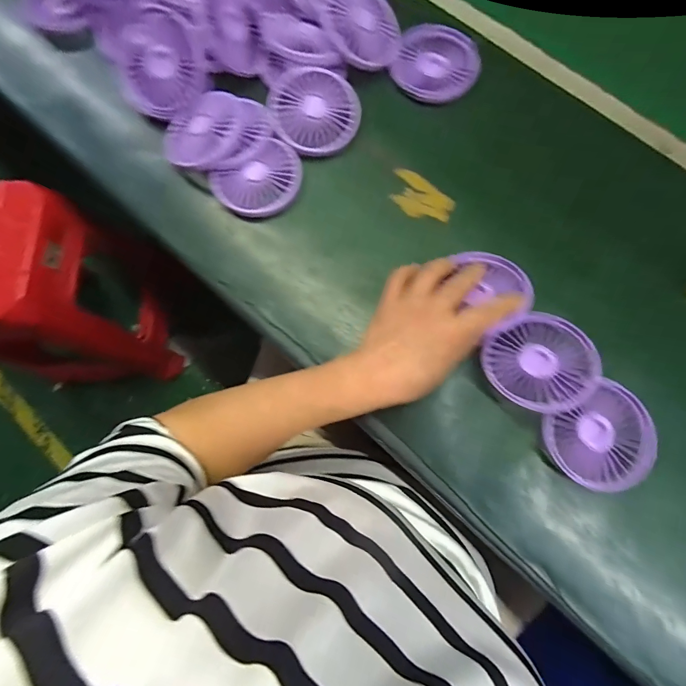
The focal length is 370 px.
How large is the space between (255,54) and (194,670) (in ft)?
1.719

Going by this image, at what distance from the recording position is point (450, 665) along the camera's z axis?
190 mm

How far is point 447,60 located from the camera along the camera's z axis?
0.395m

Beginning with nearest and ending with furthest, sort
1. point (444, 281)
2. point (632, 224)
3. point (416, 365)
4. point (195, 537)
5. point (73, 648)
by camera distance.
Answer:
point (73, 648)
point (195, 537)
point (416, 365)
point (444, 281)
point (632, 224)

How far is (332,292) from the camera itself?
14.85 inches

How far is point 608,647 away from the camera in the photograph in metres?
0.286

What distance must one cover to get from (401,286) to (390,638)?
238 mm

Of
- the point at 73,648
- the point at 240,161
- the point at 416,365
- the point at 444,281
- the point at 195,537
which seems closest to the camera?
the point at 73,648

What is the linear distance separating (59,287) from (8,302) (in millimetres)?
81

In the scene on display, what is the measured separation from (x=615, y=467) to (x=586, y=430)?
0.034 metres

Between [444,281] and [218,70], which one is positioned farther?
[218,70]

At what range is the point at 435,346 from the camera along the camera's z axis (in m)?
0.287

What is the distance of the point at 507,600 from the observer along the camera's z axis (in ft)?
1.613

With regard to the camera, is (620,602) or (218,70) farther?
(218,70)

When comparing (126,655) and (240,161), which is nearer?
(126,655)

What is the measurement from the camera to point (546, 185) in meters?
0.569

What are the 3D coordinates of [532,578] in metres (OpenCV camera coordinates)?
(0.152, 0.189, 0.297)

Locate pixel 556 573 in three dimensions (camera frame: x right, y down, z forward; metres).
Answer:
(0.175, 0.189, 0.301)

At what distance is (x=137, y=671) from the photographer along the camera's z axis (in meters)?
0.130

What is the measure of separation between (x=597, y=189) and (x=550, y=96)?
0.152 meters

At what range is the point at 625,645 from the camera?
28.6 centimetres

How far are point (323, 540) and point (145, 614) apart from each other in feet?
0.305

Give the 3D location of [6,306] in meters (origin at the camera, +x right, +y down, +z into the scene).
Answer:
(-0.579, -0.063, 0.633)
